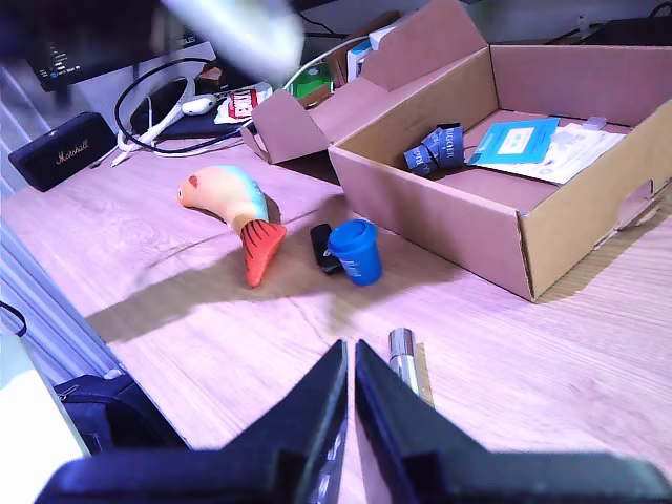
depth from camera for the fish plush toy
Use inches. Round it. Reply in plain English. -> Around 19 inches.
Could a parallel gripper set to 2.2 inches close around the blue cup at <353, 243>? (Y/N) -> Y
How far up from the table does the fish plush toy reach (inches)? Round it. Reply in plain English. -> I'd say 2 inches.
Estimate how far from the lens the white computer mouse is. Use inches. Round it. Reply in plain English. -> Looks like 32 inches.
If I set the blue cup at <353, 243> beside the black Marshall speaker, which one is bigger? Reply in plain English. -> The black Marshall speaker, by longest dimension.
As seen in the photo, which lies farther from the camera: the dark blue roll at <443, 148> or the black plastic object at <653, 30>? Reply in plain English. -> The black plastic object is farther.
